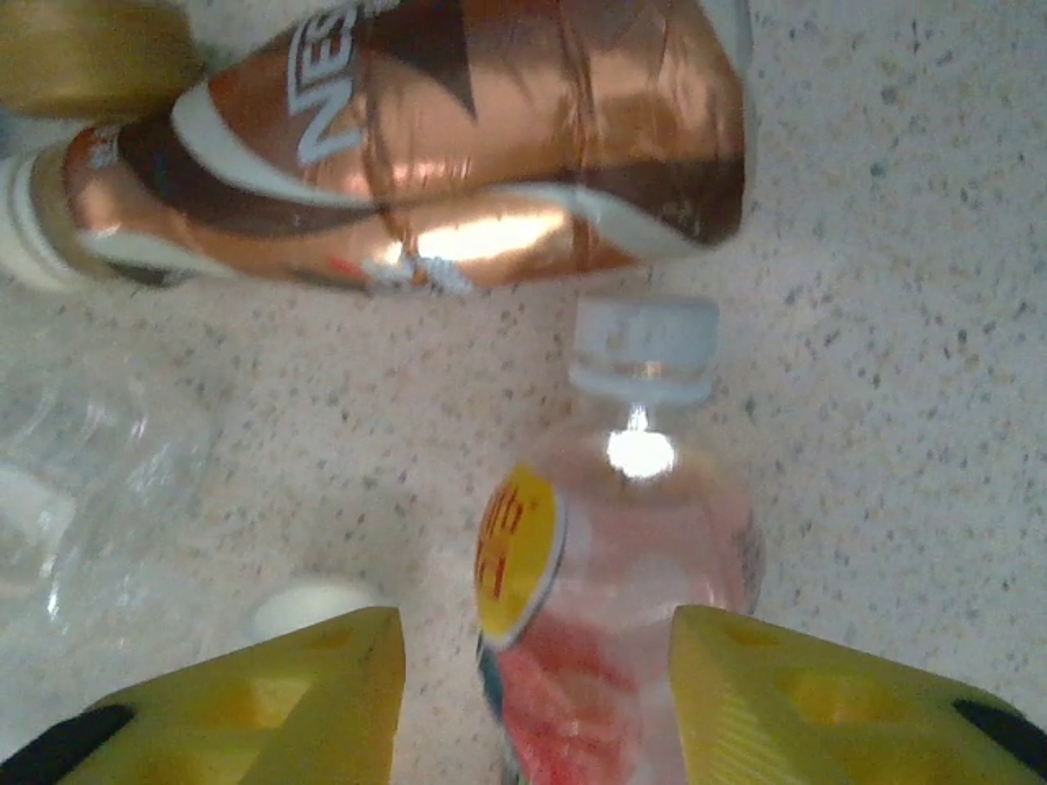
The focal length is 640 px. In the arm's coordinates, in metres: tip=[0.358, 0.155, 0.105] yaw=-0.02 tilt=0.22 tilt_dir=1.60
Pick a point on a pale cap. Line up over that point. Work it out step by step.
Pale cap: pixel (647, 344)
Spot straight below the gripper: (536, 529)
Error right in the picture ≈ 0.021 m
Error up in the picture ≈ 0.036 m
Picture right, in the arm's axes = (cos(yaw), sin(yaw)) = (cos(-0.02), sin(-0.02)) = (1.000, -0.020)
Picture up, in the arm's axes = (-sin(yaw), cos(yaw)) = (0.020, 1.000)
Move = error right · picture right + error up · picture up = 0.021 · (1.000, -0.020) + 0.036 · (0.020, 1.000) = (0.022, 0.036) m
New position = tip + move = (0.358, 0.155) + (0.022, 0.036) = (0.380, 0.191) m
Distance to move = √(0.022² + 0.036²) = 0.042 m
Lined up already (within 0.02 m)? 0.042 ≥ 0.02, so no
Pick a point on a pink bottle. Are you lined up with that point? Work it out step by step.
Pink bottle: pixel (614, 558)
Spot straight below the gripper: (536, 529)
Error right in the picture ≈ 0.015 m
Error up in the picture ≈ -0.004 m
Picture right, in the arm's axes = (cos(yaw), sin(yaw)) = (cos(-0.02), sin(-0.02)) = (1.000, -0.020)
Picture up, in the arm's axes = (-sin(yaw), cos(yaw)) = (0.020, 1.000)
Move = error right · picture right + error up · picture up = 0.015 · (1.000, -0.020) + (-0.004) · (0.020, 1.000) = (0.015, -0.004) m
New position = tip + move = (0.358, 0.155) + (0.015, -0.004) = (0.373, 0.151) m
Distance to move = √(0.015² + (-0.004)²) = 0.016 m
Lined up (within 0.02 m)? 0.016 < 0.02, so yes
